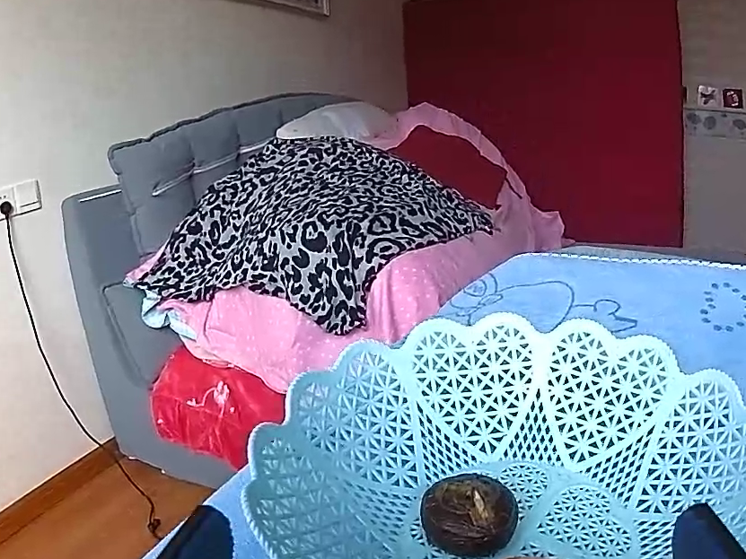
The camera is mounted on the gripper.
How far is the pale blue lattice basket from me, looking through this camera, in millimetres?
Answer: 270 mm.
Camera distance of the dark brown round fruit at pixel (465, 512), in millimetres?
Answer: 211 mm.
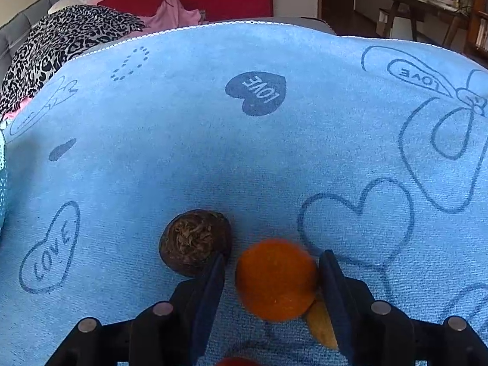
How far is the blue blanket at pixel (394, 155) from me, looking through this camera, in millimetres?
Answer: 183 mm.
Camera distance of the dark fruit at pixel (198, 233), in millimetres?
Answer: 132 mm.
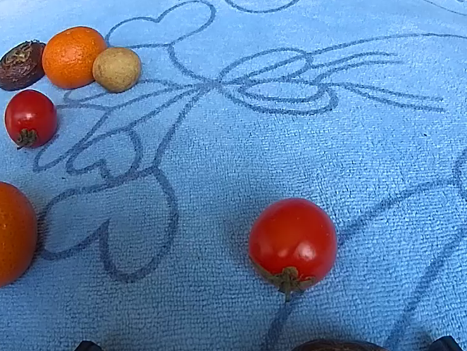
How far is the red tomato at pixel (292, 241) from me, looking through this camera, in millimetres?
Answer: 109 mm.
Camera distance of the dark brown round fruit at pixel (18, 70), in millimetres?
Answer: 192 mm.
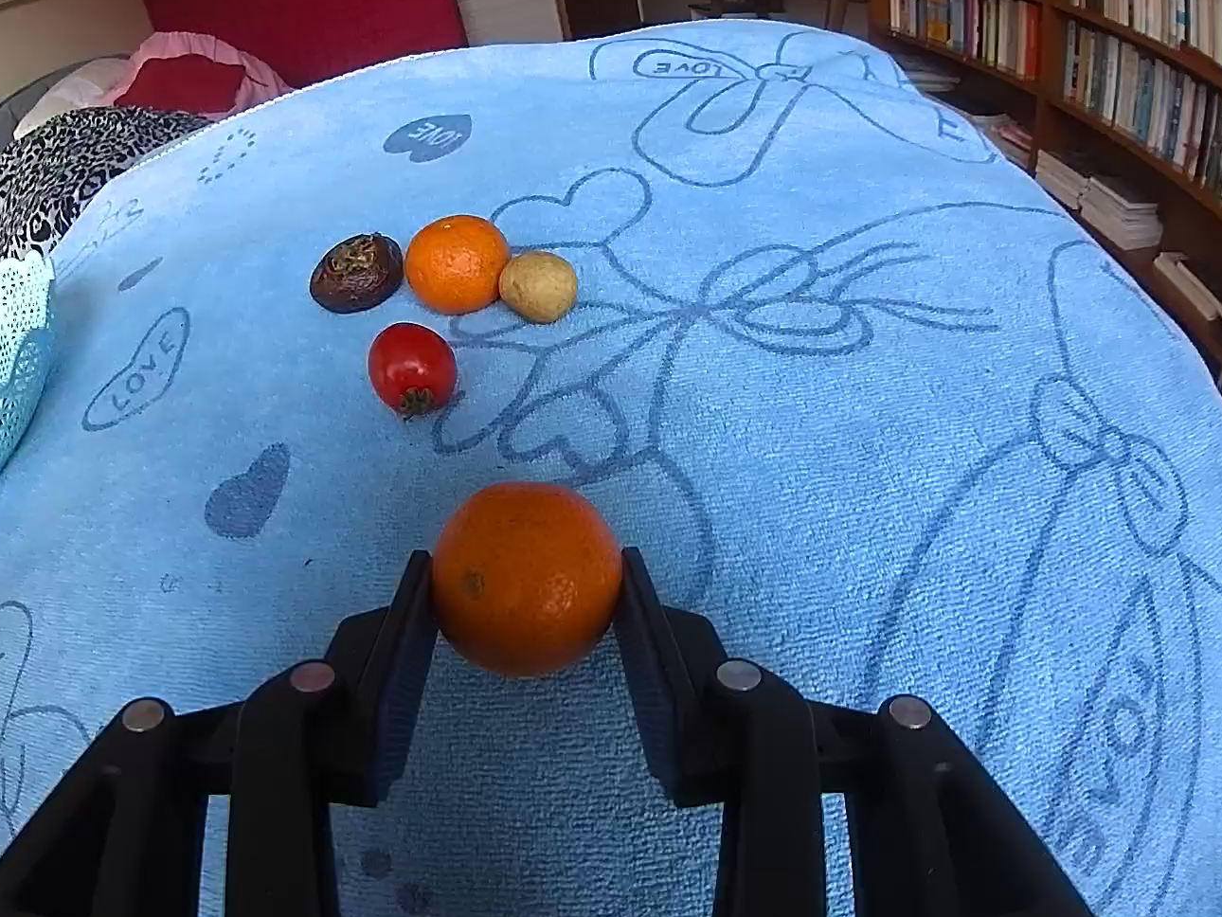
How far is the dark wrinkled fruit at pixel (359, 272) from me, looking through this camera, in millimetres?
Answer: 224 mm.
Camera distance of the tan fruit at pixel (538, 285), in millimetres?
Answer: 192 mm.
